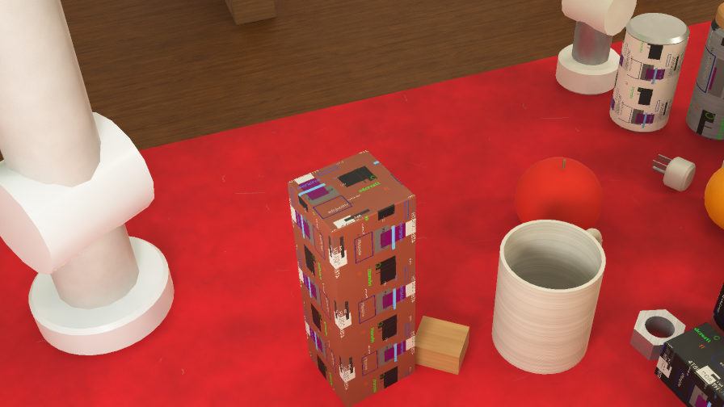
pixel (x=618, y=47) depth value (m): 1.09
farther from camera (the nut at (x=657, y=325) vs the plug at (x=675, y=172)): plug
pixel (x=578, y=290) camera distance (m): 0.63
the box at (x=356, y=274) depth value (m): 0.58
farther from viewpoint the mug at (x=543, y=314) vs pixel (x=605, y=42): pixel (x=605, y=42)
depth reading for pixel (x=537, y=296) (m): 0.63
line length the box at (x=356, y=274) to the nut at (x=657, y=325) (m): 0.30
